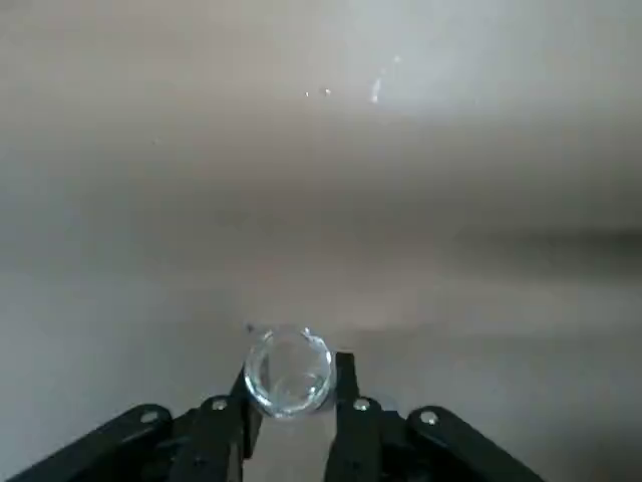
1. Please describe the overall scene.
A black two-fingered gripper extends from the bottom edge of the view, with a clear object that has a circular rim between its fingertips. The background is a smooth, blurred greyish-brown surface with soft reflections and a few small bright spots.
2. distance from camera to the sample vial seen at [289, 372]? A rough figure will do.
~127 millimeters.
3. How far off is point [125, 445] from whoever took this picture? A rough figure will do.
~92 millimeters.
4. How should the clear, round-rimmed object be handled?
It should be gripped gently and kept steady, as it may be fragile.
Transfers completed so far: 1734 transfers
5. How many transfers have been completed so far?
1734 transfers
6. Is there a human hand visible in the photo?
No, there is not.
